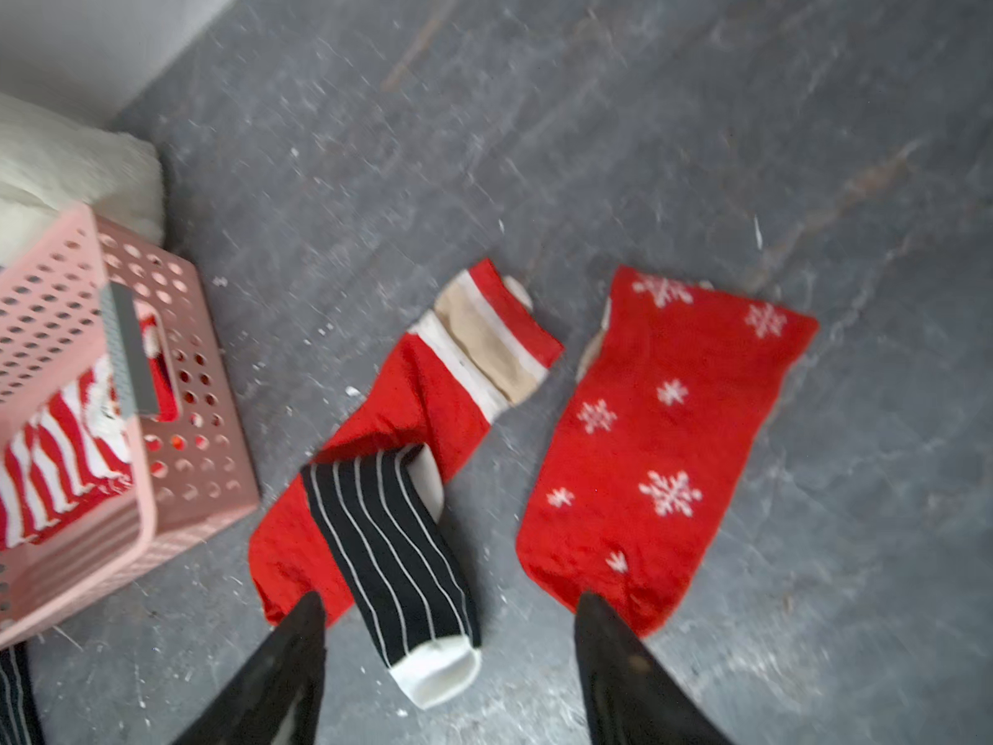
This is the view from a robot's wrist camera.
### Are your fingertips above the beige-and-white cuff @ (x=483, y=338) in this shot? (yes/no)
no

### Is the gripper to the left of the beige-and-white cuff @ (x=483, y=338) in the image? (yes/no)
yes

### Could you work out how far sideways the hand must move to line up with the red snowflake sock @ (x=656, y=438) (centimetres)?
8.8 centimetres to the right

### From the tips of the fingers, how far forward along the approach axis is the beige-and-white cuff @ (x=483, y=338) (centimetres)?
15.4 centimetres

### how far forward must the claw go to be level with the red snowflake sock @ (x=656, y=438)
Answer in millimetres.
93 millimetres

